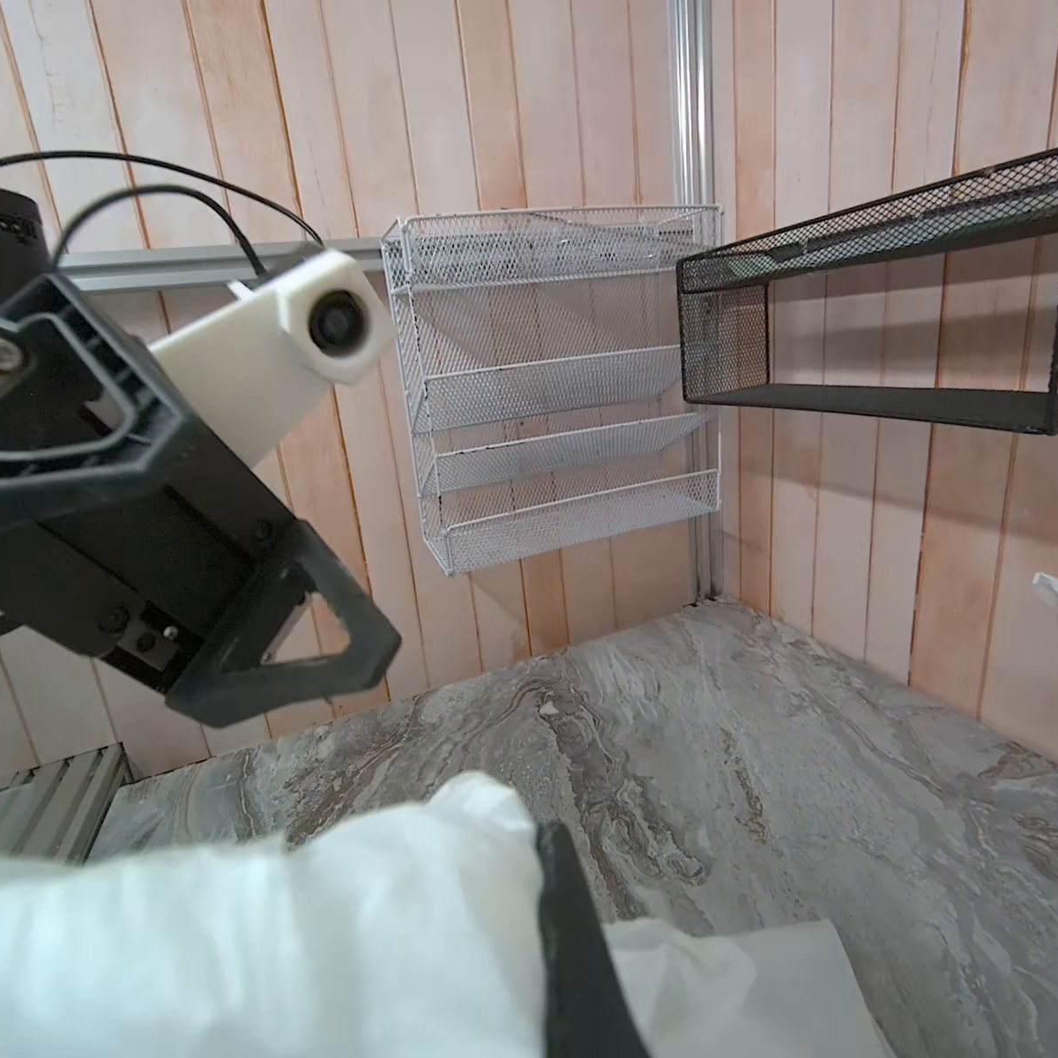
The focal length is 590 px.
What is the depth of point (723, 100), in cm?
67.2
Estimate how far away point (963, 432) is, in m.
0.503
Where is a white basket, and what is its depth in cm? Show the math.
Location: (535, 321)
Endpoints: (404, 397), (678, 376)
Span in pixels = √((678 − 404)² + (397 − 376)²) = 275 px
Real span ≈ 29.1 cm
Depth = focal length × real span ÷ span in pixels = 590 × 29.1 ÷ 275 = 62.4 cm
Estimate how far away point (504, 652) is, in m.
0.759
